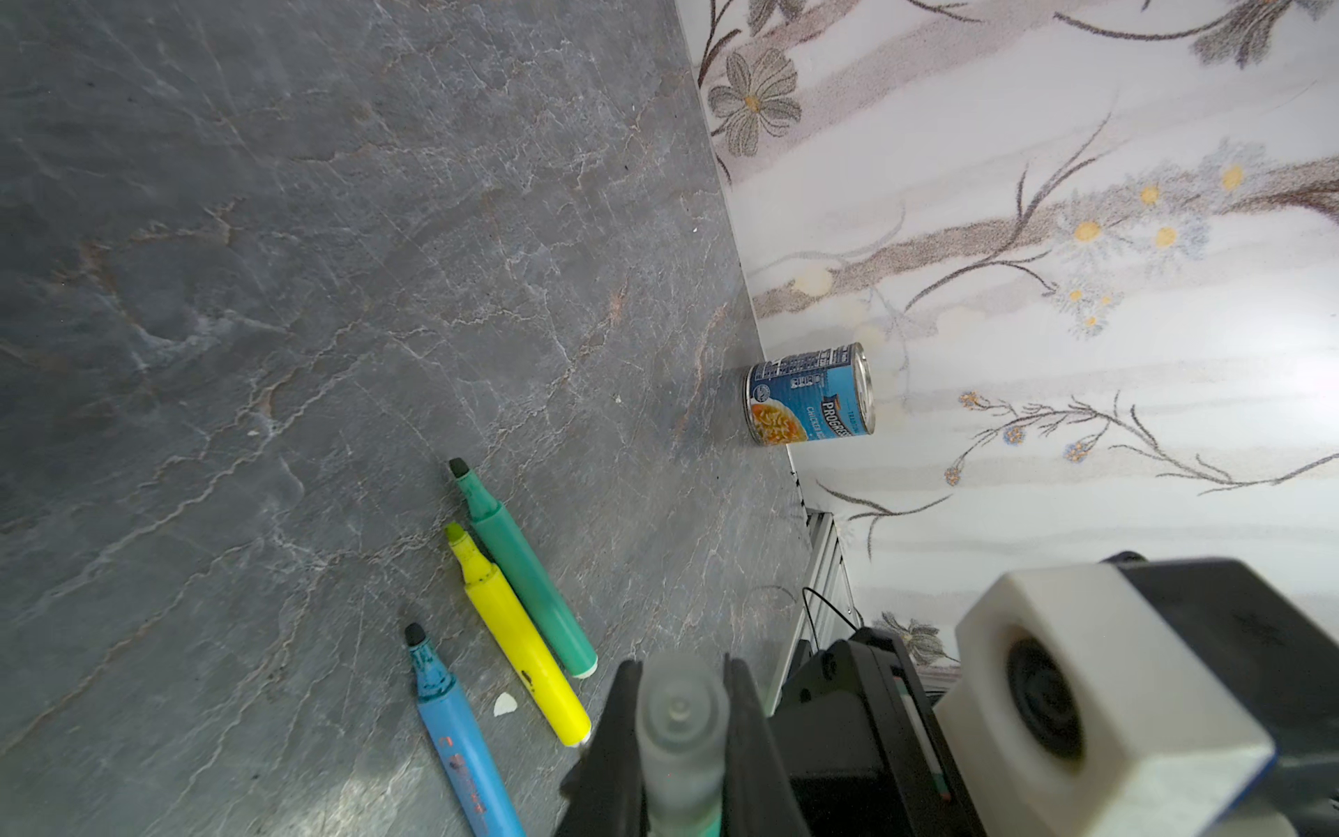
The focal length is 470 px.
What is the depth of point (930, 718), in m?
0.135
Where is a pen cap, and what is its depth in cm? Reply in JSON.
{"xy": [681, 695], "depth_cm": 8.0}
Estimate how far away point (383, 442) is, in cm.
17.6
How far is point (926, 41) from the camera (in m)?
0.455
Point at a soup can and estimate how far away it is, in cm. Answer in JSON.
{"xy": [806, 393], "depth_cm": 43.7}
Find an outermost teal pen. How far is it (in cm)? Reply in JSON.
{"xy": [490, 518], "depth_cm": 19.7}
